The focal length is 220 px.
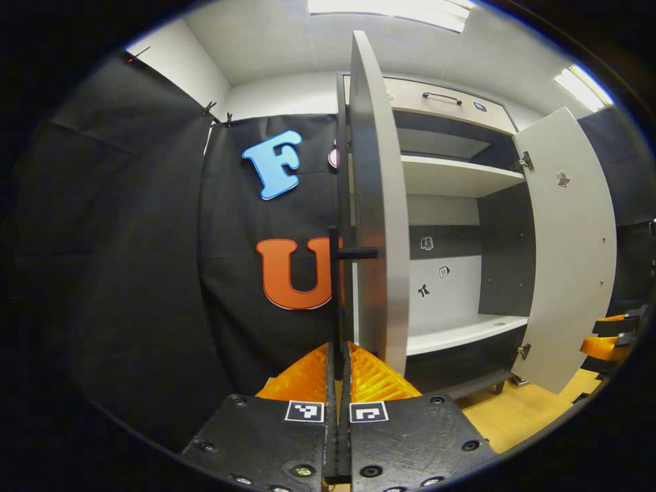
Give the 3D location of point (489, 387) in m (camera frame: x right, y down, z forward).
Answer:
(0.412, 0.424, 0.330)

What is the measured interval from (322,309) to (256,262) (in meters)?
0.280

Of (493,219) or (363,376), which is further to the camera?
(493,219)

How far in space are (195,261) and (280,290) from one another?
0.310 m

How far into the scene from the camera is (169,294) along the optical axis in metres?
0.493

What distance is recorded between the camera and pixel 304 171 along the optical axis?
2.472 ft

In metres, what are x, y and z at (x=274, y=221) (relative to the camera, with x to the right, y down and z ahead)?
(-0.184, -0.094, 0.729)

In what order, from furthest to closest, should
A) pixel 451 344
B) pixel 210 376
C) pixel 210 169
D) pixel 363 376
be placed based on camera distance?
pixel 210 169 > pixel 210 376 > pixel 451 344 > pixel 363 376

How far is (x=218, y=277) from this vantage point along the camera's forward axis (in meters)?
0.671

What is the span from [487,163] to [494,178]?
19.1 cm

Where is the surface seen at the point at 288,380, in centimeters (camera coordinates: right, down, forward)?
(-2.1, 7.5, 8.8)

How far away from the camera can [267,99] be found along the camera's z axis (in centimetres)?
81.8

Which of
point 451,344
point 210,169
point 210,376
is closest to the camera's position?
point 451,344

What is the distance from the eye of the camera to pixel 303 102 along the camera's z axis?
32.09 inches

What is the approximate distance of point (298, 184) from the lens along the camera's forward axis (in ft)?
2.454

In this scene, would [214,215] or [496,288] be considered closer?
[496,288]

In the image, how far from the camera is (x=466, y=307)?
0.623m

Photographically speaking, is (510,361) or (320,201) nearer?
(510,361)

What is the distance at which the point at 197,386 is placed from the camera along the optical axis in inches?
17.98

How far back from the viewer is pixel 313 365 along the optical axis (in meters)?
0.105

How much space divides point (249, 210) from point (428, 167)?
59.4cm

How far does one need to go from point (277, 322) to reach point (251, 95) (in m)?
1.217

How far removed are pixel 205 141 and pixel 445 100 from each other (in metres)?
0.835
